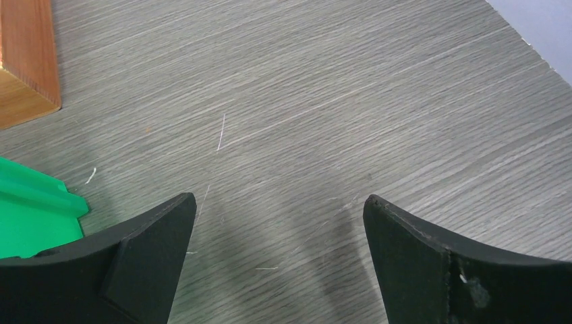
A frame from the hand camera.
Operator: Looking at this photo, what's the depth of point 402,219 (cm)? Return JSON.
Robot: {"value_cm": 10.6}
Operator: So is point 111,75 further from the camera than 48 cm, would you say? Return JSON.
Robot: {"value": false}
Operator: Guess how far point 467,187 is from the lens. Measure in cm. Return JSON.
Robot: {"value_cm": 18.0}
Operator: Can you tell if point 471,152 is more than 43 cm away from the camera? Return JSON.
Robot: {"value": false}
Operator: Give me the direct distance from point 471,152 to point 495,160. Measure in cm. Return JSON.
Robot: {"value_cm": 1.5}
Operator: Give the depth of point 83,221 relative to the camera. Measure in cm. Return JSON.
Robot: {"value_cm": 18.4}
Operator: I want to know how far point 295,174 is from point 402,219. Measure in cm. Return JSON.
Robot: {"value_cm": 9.1}
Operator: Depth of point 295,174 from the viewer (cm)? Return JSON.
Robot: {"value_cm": 18.8}
